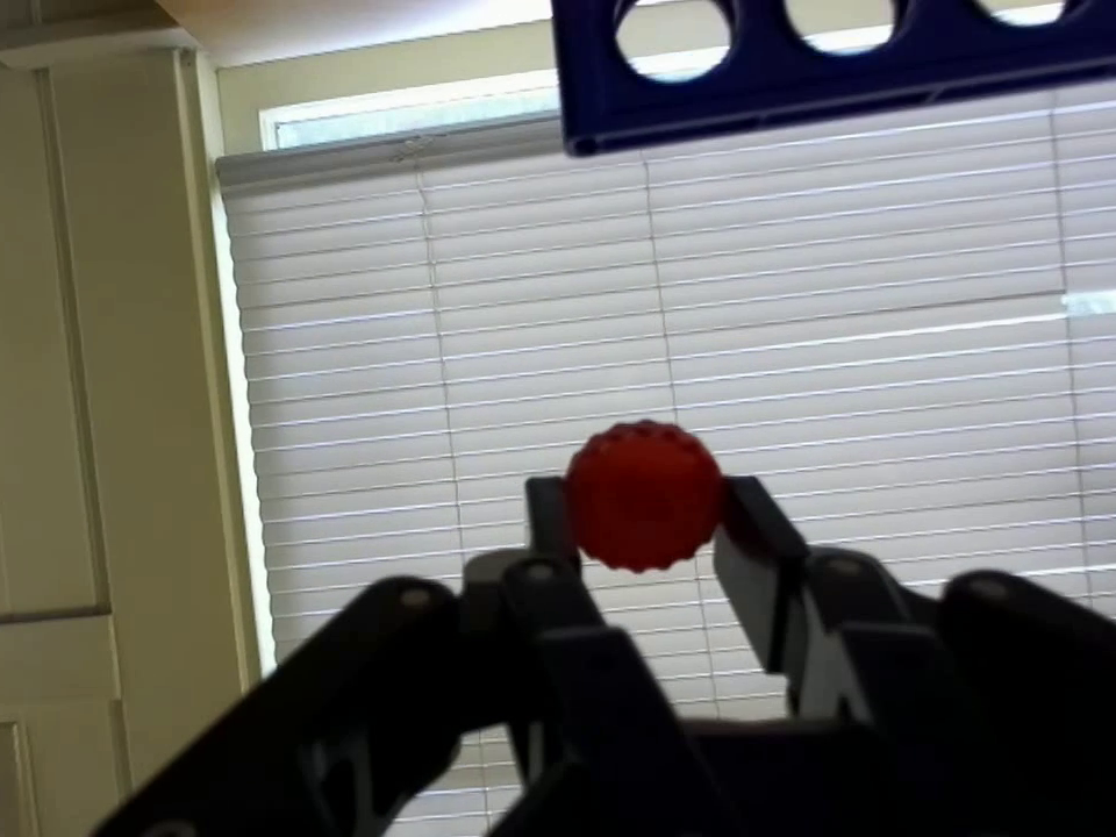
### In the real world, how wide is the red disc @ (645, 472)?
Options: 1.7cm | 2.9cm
2.9cm

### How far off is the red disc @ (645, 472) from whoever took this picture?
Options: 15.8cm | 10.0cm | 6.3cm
15.8cm

